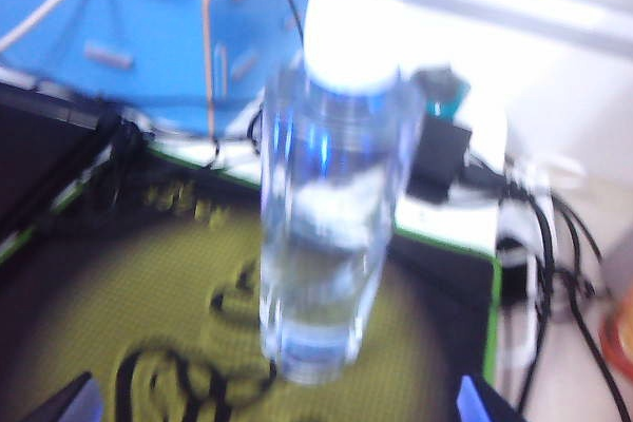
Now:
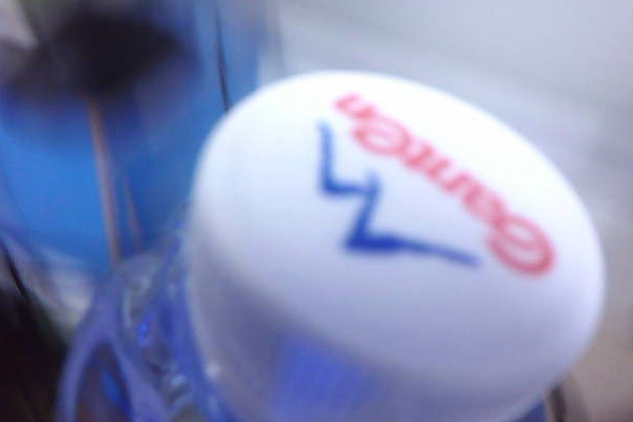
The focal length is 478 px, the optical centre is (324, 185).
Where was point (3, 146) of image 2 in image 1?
[127, 13]
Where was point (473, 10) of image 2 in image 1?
out of view
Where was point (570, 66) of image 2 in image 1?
out of view
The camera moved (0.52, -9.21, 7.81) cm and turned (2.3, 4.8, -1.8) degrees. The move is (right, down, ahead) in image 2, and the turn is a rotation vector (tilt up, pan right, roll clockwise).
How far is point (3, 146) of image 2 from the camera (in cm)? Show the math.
In image 1: (127, 13)
Lens distortion: small
Corrected for the turn = (127, 13) rotated by (-2.3, -4.8, 1.8) degrees = (87, 21)
Shift in y = 21 − 146 = -125 px
Pixels from centre = 21 − 185 = -164 px
Depth = (focal length × move down − pixels from centre × move ahead) ÷ shift = (478 × (-9.21) − (-164) × 7.81) ÷ (-125) = (-4402.38 − (-1280.84)) ÷ (-125) = -3121.54 ÷ (-125) = 25.0 cm
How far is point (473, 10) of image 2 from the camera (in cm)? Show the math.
In image 1: out of view, so can't triangulate
Estimated depth ≈ 36.8 cm
